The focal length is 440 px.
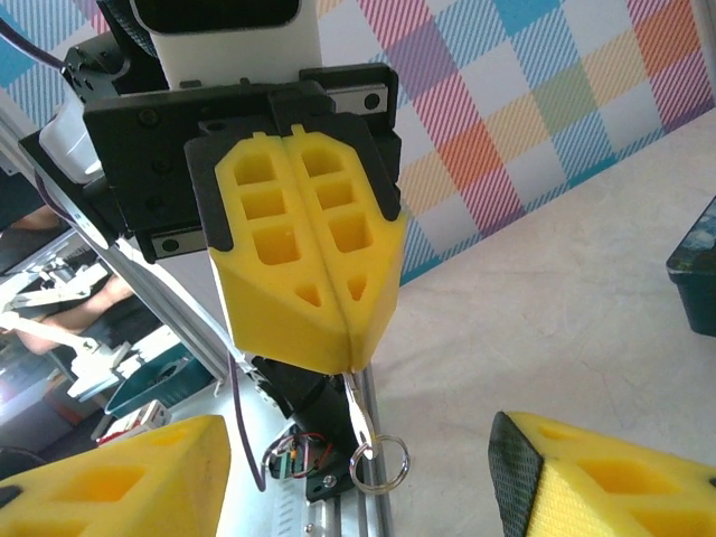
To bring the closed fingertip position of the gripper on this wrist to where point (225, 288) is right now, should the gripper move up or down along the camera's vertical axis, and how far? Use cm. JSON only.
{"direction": "up", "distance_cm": 3.1}

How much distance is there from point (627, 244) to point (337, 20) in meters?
0.51

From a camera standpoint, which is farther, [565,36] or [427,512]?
[565,36]

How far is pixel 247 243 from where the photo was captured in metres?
0.10

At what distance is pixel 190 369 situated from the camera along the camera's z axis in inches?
34.09

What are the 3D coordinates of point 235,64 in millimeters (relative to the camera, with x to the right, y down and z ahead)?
(-38, -66, 140)

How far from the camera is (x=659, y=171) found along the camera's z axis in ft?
2.02

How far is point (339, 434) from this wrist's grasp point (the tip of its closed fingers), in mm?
456

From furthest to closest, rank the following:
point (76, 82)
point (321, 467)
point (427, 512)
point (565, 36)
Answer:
point (565, 36) → point (321, 467) → point (427, 512) → point (76, 82)

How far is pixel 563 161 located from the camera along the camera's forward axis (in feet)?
2.48

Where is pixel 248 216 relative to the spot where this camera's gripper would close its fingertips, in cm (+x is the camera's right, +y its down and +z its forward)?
(-2.8, -4.9, 1.9)

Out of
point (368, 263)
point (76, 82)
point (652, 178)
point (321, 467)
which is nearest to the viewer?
point (368, 263)

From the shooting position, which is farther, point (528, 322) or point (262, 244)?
point (528, 322)

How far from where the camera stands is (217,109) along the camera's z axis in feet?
0.43

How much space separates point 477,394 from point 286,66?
0.42 m

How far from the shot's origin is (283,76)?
0.15 metres

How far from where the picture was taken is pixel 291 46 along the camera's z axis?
0.14 metres

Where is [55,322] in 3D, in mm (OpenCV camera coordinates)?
(-917, 163, 1343)

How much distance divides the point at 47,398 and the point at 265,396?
3.69 metres

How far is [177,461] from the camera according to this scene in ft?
0.23

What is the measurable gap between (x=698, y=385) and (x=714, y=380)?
0.01 m

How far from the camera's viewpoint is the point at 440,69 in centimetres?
68.7

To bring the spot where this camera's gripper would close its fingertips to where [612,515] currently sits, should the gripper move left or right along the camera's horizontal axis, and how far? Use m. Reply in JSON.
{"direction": "right", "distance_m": 0.032}

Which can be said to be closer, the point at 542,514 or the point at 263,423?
the point at 542,514

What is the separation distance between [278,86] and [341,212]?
0.176 feet

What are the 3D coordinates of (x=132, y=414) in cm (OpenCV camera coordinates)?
(-42.4, 27.8, 84.0)

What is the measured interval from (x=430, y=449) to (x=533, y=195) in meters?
0.52
